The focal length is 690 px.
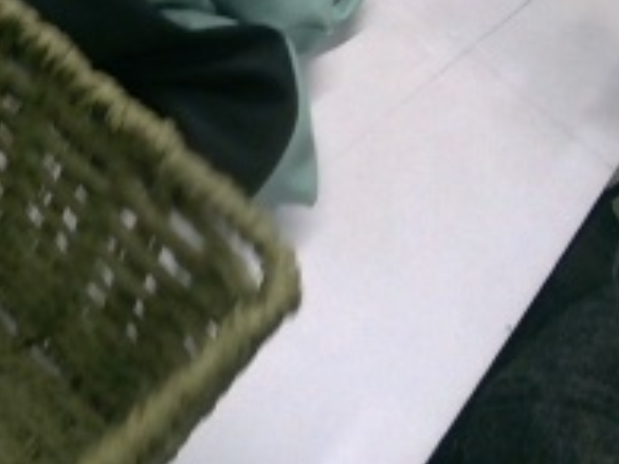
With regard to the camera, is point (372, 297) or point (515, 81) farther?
point (515, 81)

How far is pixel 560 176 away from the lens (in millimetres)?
386

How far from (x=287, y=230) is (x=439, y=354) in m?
0.079

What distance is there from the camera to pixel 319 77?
35.3 cm

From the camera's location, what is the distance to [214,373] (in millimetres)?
111

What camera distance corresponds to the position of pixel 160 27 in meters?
0.244

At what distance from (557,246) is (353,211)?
11.1 cm

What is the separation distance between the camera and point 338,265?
0.289m

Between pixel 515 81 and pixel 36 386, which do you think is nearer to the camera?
pixel 36 386

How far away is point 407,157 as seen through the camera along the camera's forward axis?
13.58 inches

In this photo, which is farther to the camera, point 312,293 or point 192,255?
point 312,293

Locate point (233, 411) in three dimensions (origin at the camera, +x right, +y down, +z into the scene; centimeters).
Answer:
(-2.6, 6.1, 23.4)

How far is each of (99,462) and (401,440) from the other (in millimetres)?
177

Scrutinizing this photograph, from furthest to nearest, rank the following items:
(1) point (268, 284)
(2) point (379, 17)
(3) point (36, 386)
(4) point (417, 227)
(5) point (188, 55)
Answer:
(2) point (379, 17), (4) point (417, 227), (5) point (188, 55), (3) point (36, 386), (1) point (268, 284)

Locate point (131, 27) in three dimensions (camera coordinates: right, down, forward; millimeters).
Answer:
(-65, -75, 245)

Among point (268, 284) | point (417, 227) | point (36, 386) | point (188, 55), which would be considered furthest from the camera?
point (417, 227)

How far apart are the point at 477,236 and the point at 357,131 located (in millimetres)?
76

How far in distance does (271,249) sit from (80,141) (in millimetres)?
51

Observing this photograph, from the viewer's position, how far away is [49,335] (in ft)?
0.670

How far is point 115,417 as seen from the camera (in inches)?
7.93

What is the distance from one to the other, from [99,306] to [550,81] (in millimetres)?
350

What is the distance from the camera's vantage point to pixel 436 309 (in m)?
0.297

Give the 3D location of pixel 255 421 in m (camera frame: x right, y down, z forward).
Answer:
(-0.019, 0.064, 0.235)
